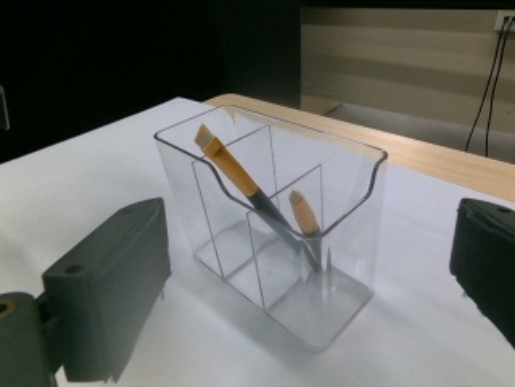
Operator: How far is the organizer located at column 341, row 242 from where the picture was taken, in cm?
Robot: 15.9 cm
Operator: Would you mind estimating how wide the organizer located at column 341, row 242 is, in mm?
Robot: 128 mm
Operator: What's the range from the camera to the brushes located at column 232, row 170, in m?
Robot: 0.138 m
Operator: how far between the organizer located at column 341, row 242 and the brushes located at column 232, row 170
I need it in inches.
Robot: 2.4 in
